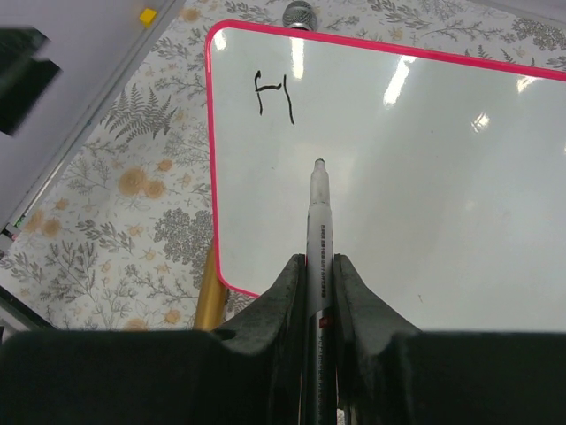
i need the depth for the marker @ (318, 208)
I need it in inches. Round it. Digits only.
6
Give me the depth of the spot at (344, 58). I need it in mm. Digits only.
299
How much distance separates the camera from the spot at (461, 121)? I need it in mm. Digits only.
285
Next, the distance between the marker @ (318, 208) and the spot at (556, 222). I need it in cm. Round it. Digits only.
25
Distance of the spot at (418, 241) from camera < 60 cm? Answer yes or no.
yes
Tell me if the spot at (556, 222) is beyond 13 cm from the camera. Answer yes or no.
yes
